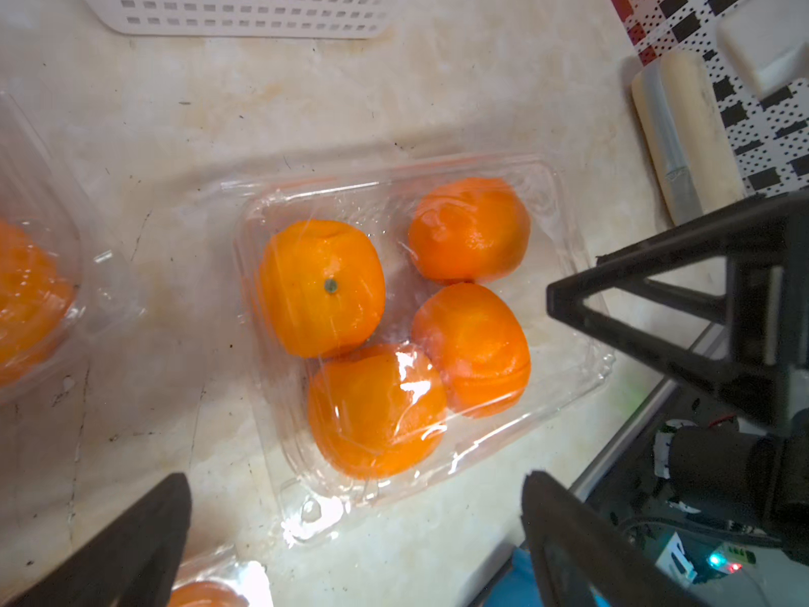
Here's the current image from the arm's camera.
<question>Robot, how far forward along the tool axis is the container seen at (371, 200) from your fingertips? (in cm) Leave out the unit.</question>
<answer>19.5</answer>
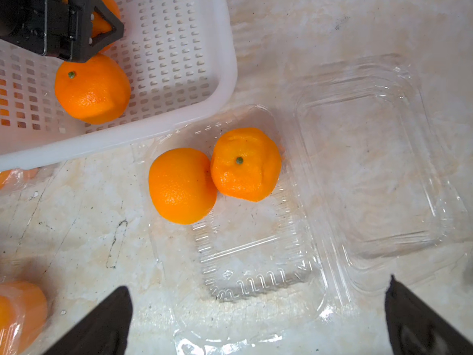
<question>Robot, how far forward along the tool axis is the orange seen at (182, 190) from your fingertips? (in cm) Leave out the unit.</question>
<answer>15.1</answer>
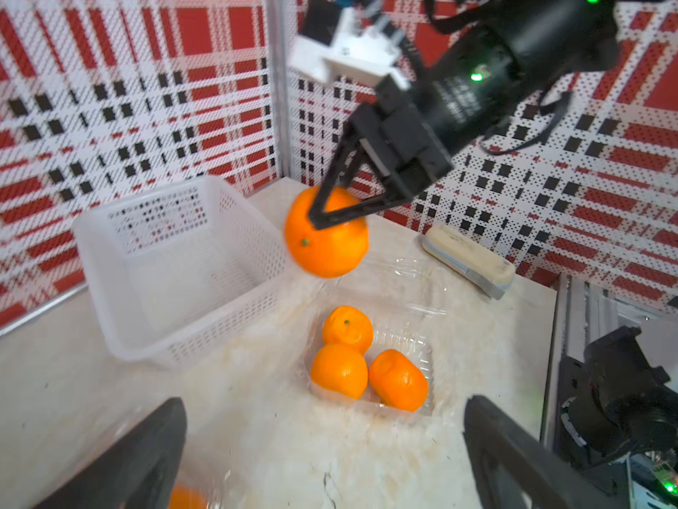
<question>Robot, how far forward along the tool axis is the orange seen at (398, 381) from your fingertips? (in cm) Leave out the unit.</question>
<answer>17.9</answer>
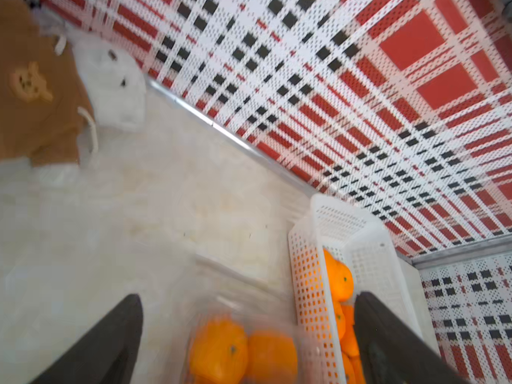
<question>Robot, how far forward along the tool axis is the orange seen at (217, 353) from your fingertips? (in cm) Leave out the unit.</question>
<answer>10.7</answer>
